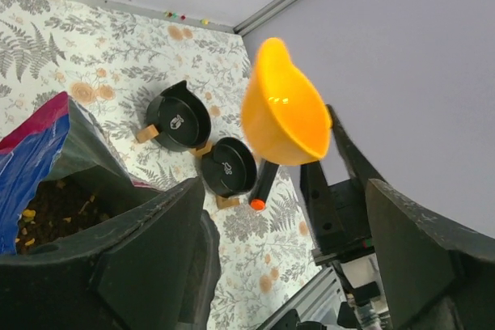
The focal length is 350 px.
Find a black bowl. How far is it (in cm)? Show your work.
Pixel: (227, 163)
Edges: (215, 144), (244, 193)
Size in the image = sqrt((244 - 215)^2 + (193 - 144)^2) = 57 px
Physical size ≈ 12.4 cm
Distance = focal length * physical size / size in the image = 350 * 12.4 / 57 = 76.1 cm
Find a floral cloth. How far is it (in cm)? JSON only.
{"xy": [35, 46], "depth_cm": 54.7}
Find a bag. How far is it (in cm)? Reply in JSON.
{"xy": [53, 148], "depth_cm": 21.9}
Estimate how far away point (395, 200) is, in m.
0.111
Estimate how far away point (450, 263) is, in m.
0.069
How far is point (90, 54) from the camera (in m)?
0.620
